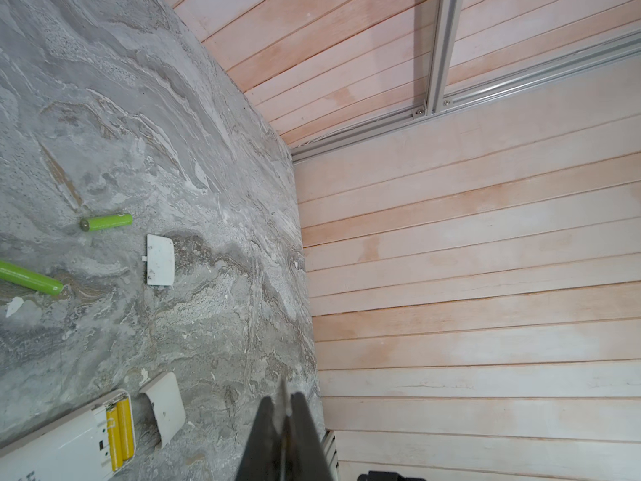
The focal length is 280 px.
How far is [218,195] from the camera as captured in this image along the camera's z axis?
0.41 metres

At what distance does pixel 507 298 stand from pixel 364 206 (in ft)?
1.25

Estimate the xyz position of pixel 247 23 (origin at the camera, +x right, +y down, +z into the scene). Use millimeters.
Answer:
(-123, -331, 459)

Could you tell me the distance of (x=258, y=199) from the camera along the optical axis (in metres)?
0.54

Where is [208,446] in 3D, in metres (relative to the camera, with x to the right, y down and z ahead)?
(-0.128, 0.218, 0.300)

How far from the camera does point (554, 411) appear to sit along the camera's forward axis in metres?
0.66

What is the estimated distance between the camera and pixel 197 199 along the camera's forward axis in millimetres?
356

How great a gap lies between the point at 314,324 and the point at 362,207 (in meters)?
0.33

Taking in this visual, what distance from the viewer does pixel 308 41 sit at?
1.725 ft

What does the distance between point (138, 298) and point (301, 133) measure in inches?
25.23

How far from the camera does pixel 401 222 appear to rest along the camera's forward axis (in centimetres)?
77.8

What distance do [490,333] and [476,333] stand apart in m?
0.03

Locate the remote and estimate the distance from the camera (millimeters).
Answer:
(52,451), 150 millimeters

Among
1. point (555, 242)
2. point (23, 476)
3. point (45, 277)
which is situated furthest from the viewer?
point (555, 242)

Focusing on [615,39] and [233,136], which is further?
[615,39]

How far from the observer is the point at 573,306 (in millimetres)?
673

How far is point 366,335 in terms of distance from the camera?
30.00 inches

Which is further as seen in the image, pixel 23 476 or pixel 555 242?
pixel 555 242
